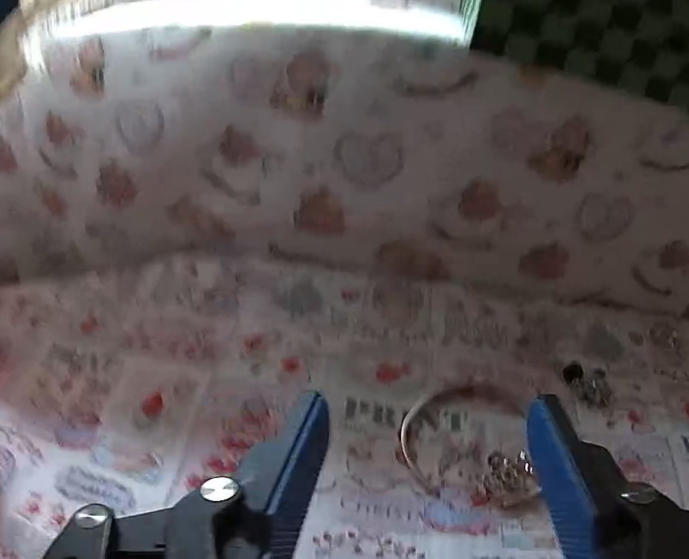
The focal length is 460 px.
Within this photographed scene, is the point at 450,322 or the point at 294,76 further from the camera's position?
the point at 450,322

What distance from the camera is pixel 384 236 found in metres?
0.25

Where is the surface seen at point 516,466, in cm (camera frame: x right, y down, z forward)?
(7.0, 7.9, 17.1)

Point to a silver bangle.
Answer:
(460, 442)

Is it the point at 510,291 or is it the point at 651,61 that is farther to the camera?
the point at 510,291

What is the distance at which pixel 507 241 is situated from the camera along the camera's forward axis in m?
0.24

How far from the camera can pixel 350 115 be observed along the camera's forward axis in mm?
213

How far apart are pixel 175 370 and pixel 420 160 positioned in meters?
0.16

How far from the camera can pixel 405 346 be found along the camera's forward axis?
22.5 centimetres

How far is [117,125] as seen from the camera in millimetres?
231

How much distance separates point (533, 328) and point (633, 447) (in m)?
0.09

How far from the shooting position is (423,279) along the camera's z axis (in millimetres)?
264

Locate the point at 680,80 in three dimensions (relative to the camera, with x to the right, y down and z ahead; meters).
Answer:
(0.141, -0.089, 0.145)

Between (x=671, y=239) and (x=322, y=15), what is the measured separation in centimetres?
23.0

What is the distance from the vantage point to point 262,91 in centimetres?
21.2

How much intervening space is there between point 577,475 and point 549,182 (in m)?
0.18

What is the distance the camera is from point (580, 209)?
220 millimetres
